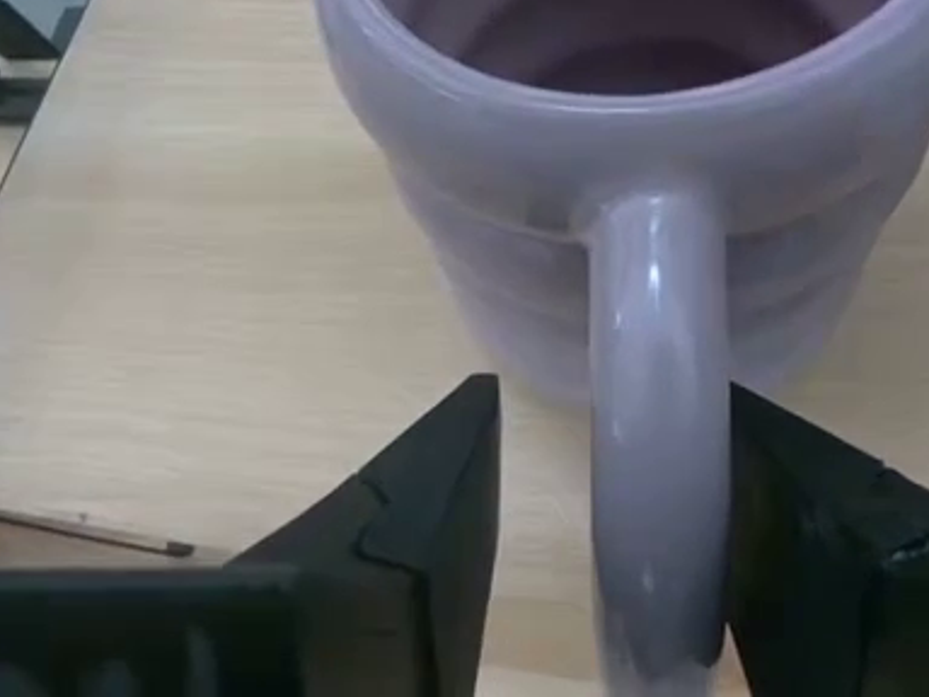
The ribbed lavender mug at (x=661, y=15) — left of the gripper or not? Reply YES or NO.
NO
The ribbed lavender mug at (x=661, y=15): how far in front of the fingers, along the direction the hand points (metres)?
0.066
